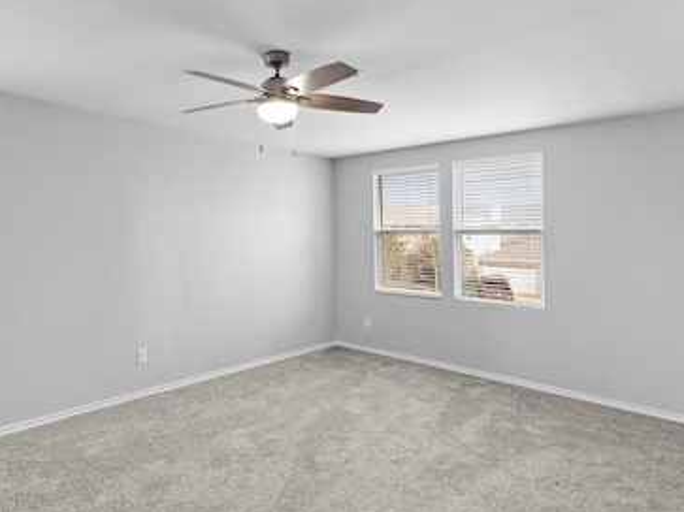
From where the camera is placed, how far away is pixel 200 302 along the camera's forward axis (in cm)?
476

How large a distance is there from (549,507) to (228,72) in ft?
9.85

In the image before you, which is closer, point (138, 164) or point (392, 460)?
point (392, 460)

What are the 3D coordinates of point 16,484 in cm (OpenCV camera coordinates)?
(-185, 131, 256)

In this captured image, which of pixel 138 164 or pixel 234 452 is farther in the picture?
pixel 138 164

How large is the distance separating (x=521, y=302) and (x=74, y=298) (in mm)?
4053

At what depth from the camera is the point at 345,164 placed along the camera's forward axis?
6.44 m

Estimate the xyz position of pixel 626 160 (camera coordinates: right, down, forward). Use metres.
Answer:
(2.22, -0.75, 4.72)

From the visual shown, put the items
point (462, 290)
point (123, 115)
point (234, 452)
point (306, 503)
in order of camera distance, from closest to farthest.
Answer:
point (306, 503)
point (234, 452)
point (123, 115)
point (462, 290)

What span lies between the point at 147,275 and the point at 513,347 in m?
3.50

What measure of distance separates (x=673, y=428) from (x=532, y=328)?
4.10 ft

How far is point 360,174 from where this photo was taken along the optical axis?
6305 mm

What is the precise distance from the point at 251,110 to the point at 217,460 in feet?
8.51

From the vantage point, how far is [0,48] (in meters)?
2.49

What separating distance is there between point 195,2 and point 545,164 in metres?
3.79

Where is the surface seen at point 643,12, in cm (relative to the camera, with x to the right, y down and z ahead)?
(130, -109, 267)

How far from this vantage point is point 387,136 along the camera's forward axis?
5179mm

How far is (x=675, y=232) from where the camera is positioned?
178 inches

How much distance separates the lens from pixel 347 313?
21.3 ft

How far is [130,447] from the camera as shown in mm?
3172

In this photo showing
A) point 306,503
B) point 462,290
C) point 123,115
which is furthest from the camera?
point 462,290

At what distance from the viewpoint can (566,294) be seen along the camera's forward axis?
500cm

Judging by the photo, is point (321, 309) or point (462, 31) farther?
point (321, 309)
